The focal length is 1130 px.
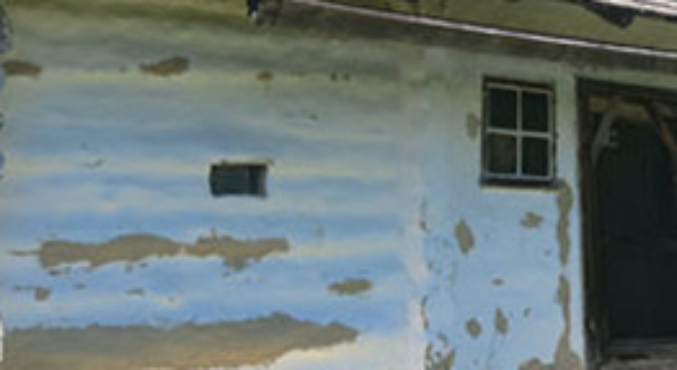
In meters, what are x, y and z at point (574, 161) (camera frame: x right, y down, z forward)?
(1.70, -0.17, 8.08)

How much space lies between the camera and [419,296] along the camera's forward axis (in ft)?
22.8

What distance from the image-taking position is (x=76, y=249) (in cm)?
569

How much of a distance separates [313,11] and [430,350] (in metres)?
2.26

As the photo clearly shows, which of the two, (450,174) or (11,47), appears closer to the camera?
(11,47)

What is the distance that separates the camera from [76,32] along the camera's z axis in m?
5.77

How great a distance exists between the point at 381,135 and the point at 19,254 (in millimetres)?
2351

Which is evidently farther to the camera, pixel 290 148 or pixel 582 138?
pixel 582 138

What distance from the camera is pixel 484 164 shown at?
7.52 m

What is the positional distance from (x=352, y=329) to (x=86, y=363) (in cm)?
164

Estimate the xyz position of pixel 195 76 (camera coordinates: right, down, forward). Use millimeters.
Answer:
(-780, -593, 6144)

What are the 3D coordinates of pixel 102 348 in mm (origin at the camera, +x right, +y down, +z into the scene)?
(-1180, 811, 5712)

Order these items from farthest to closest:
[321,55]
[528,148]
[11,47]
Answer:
[528,148], [321,55], [11,47]

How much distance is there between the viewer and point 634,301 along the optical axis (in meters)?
8.73

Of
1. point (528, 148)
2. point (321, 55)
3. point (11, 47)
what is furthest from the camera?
point (528, 148)

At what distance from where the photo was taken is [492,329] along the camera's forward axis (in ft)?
24.3

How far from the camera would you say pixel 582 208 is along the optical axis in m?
8.09

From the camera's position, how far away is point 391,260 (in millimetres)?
6855

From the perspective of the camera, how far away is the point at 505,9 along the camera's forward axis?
7.73m

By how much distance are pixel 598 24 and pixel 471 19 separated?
4.45 feet

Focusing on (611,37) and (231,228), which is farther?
(611,37)

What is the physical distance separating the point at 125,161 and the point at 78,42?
65cm

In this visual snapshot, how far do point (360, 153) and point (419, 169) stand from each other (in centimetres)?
47
